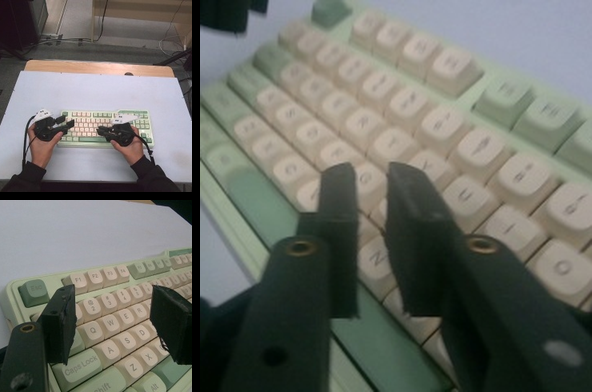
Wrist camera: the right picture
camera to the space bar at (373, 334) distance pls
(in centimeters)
11.0 centimeters
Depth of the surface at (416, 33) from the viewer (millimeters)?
175 millimeters
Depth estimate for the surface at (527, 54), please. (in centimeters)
21.6 centimeters
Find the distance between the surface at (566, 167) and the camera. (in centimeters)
13.6 centimeters
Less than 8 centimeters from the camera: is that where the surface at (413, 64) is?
no
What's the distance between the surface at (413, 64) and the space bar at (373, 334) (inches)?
4.7 inches
